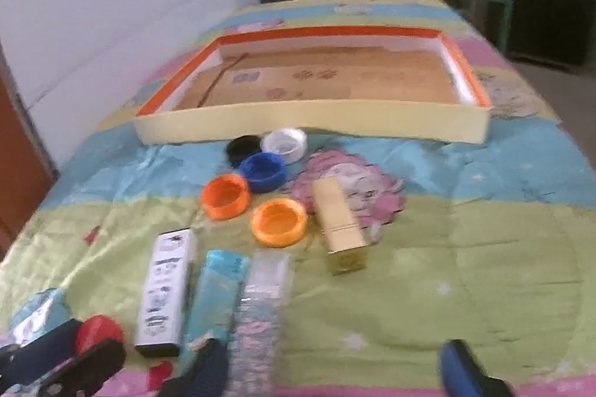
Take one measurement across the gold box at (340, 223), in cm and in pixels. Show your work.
Actual size: about 1.9 cm
Endpoints: (320, 229), (356, 219)
Size in pixels = sqrt((356 - 320)^2 + (229 - 219)^2) = 37 px
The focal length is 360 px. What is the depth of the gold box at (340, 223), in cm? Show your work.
Distance from the camera = focal length * actual size / size in pixels = 360 * 1.9 / 37 = 18.5 cm
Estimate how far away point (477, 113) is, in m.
0.238
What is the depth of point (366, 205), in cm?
22.0
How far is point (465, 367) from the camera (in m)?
0.095
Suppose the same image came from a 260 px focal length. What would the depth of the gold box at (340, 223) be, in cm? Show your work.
Distance from the camera = focal length * actual size / size in pixels = 260 * 1.9 / 37 = 13.4 cm
